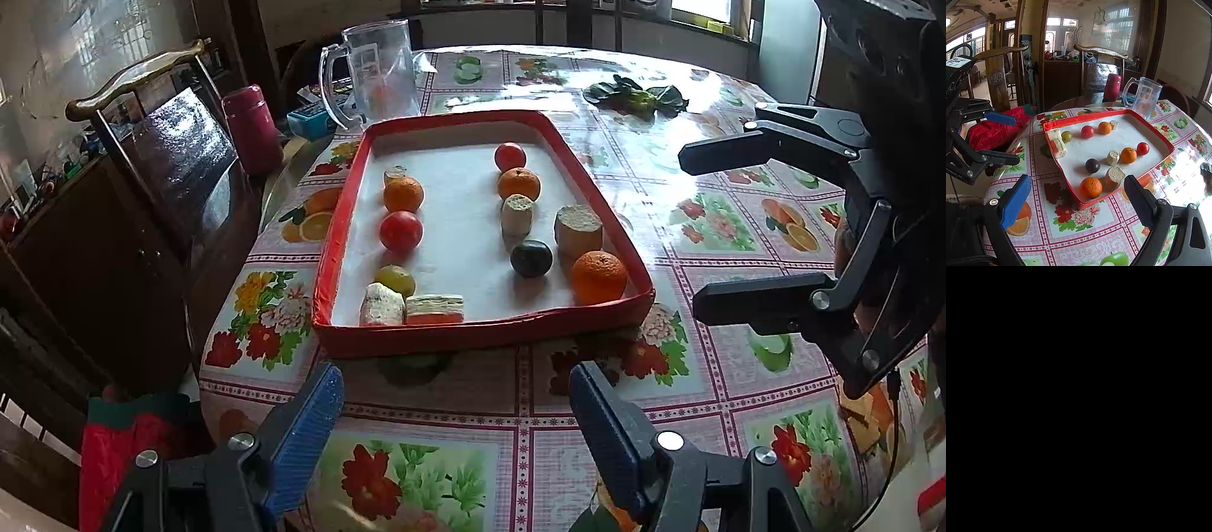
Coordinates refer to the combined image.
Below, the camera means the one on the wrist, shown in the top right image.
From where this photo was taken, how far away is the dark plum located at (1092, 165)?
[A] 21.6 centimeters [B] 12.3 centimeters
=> A
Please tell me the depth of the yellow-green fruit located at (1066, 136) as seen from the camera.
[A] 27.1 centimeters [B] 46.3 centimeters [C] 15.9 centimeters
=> A
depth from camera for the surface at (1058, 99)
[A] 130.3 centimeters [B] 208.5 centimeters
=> A
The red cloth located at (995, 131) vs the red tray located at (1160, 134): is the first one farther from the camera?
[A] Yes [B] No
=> A
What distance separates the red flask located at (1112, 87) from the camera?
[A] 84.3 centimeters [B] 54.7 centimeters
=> B
